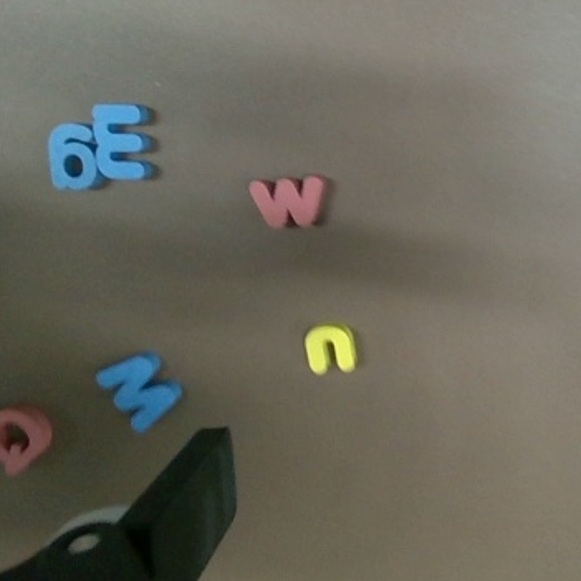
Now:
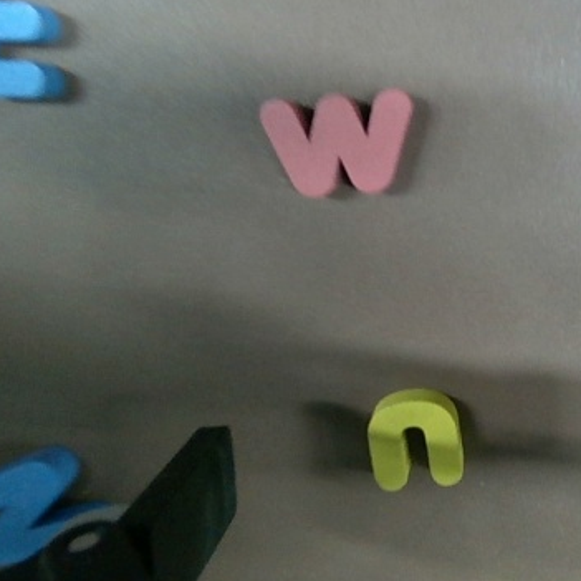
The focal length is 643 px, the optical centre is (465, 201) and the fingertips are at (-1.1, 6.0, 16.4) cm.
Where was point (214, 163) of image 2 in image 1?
[227, 209]
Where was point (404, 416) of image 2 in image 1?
[323, 335]
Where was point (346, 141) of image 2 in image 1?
[290, 201]
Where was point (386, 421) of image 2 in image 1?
[314, 338]
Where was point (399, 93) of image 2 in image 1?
[315, 177]
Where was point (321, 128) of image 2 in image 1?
[278, 194]
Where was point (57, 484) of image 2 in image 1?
[151, 369]
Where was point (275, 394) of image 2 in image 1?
[258, 324]
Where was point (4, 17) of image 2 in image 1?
[124, 141]
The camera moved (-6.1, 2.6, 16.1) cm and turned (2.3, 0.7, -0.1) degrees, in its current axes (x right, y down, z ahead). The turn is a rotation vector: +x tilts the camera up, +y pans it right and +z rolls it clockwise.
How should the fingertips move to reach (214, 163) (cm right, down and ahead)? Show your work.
In image 1: (227, 209)
Lens distortion: small
Without the rotation = (227, 209) rotated by (-2.3, -0.7, 0.1) degrees = (218, 235)
Shift in y = 235 - 163 = 72 px
Pixels from centre = 235 - 201 = 34 px
Depth = (focal length · move down - pixels from centre · move ahead) / shift = (643 · 2.6 - 34 · 16.1) / 72 = (1671.8 - 547.4) / 72 = 1124.4 / 72 = 15.6 cm
Right of the camera = (x - centre x) · depth / focal length = (214 - 465) · 15.6 / 643 = -6.1 cm
Down from the camera = (y - centre y) · depth / focal length = (163 - 201) · 15.6 / 643 = -0.9 cm
From the fingertips = (right, down, depth) - fingertips = (-6.1, -0.9, 15.6) - (-1.1, 6.0, 16.4) = (-5.0, -6.9, -0.8) cm
Would the fingertips close on that exact spot? no
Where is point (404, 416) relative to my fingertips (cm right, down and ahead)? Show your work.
In image 1: (323, 335)
Lens distortion: small
Without the rotation = (323, 335) rotated by (-2.3, -0.7, 0.1) degrees = (313, 362)
Shift in x = 313 - 404 = -91 px
Pixels from centre = 313 - 465 = -152 px
Depth = (focal length · move right - pixels from centre · move ahead) / shift = (643 · (-6.1) - (-152) · 16.1) / (-91) = (-3922.3 - (-2447.2)) / (-91) = -1475.1 / (-91) = 16.2 cm
Right of the camera = (x - centre x) · depth / focal length = (404 - 465) · 16.2 / 643 = -1.5 cm
Down from the camera = (y - centre y) · depth / focal length = (416 - 201) · 16.2 / 643 = 5.4 cm
From the fingertips = (right, down, depth) - fingertips = (-1.5, 5.4, 16.2) - (-1.1, 6.0, 16.4) = (-0.4, -0.6, -0.2) cm
Would the fingertips close on that exact spot? yes
